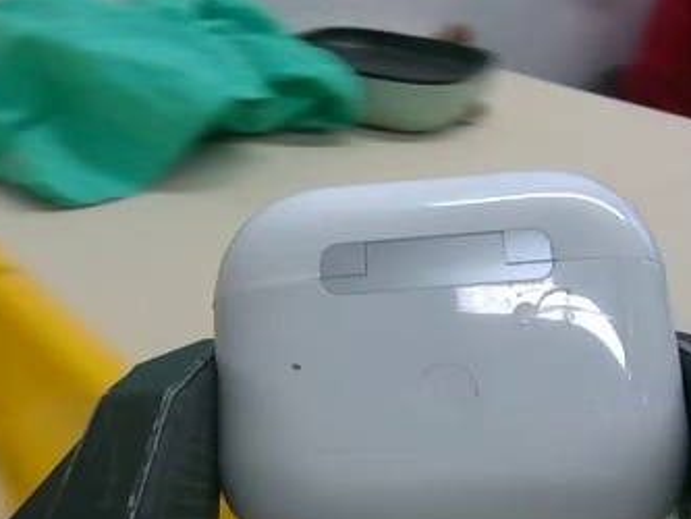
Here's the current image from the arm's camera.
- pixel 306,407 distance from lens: 87 mm
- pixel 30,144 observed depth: 480 mm
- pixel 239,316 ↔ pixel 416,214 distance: 23 mm
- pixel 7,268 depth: 220 mm
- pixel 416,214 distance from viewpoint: 94 mm
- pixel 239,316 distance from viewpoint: 93 mm
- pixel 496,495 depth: 83 mm
